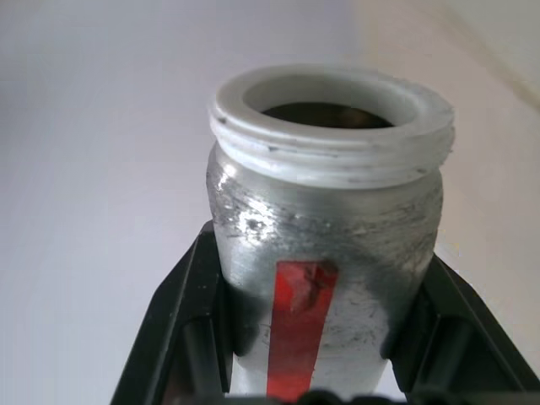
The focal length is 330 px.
Locate a jar and estimate the distance from the camera (m). (325, 245), 0.05 m
